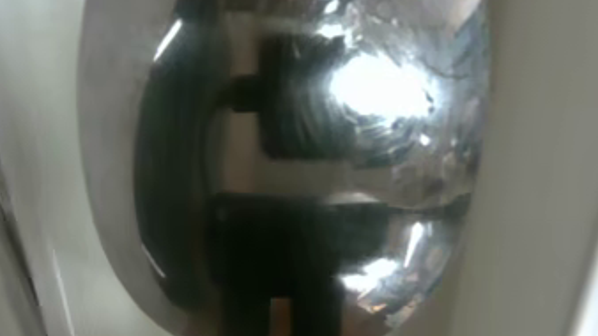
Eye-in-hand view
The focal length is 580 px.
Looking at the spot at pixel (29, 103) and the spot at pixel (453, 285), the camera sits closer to the spot at pixel (29, 103).
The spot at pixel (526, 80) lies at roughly twelve centimetres from the camera.
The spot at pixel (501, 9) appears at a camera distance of twelve centimetres.
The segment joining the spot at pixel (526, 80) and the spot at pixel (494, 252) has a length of four centimetres.
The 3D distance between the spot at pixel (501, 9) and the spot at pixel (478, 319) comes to eight centimetres.
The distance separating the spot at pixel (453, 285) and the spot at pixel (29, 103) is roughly eleven centimetres.
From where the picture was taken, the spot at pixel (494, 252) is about fourteen centimetres away.
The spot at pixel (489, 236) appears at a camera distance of fourteen centimetres.
